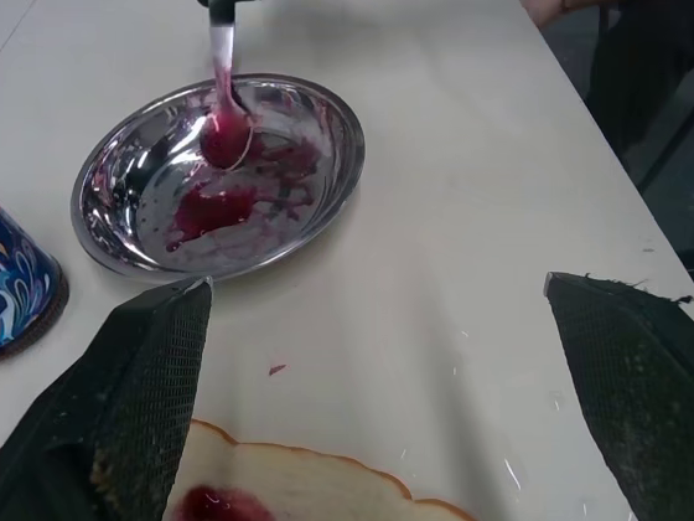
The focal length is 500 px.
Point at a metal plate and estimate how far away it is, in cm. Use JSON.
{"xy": [135, 178], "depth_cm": 25.1}
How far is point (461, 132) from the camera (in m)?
0.256
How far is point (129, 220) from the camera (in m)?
0.237
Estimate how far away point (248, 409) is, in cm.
17.8
